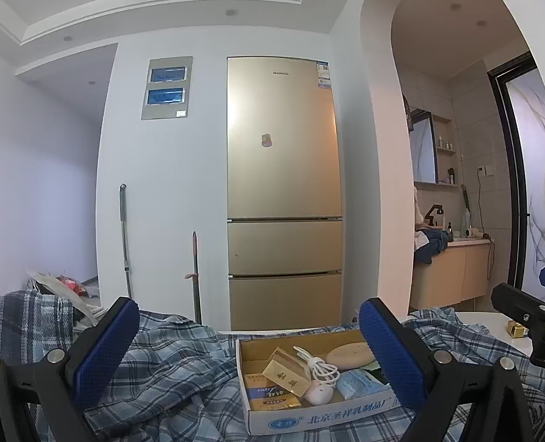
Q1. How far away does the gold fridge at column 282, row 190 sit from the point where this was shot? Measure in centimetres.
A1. roughly 117 centimetres

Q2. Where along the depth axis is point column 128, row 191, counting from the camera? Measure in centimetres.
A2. roughly 155 centimetres

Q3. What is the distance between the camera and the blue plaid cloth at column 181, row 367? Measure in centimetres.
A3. roughly 31 centimetres

